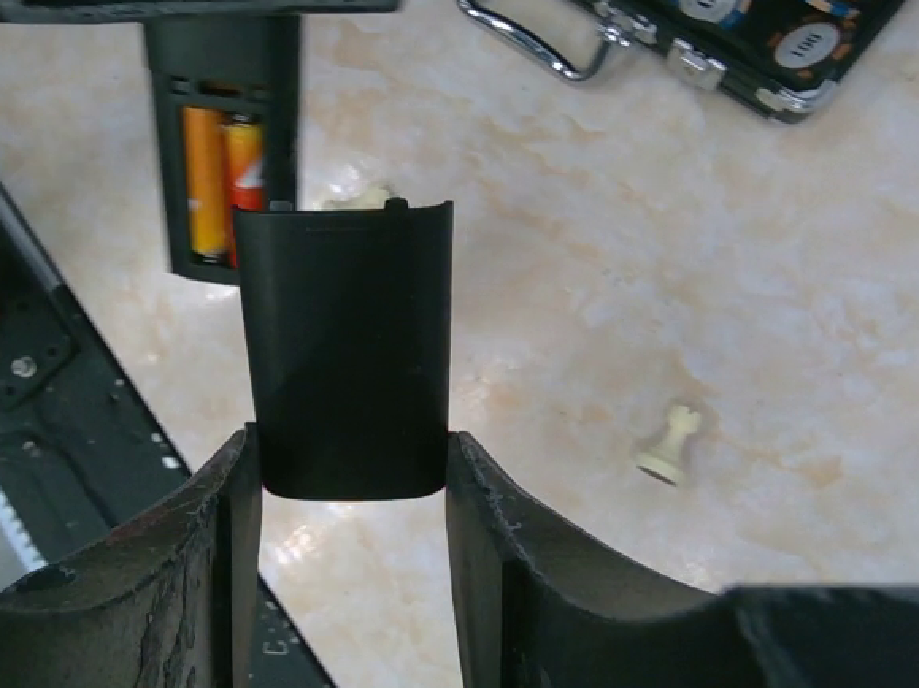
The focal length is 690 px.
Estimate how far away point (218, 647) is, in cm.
8.5
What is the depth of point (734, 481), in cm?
34.9
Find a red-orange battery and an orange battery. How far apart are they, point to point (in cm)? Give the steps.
Red-orange battery: pixel (243, 130), depth ≈ 17.2 cm
Orange battery: pixel (205, 162), depth ≈ 17.9 cm
Offset in the image plane ≈ 1.3 cm
Depth offset = 17.9 - 17.2 = 0.7 cm
Straight-line distance = sqrt(offset in the image plane^2 + depth offset^2) = sqrt(1.3^2 + 0.7^2) = 1.5 cm
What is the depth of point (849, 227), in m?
0.34
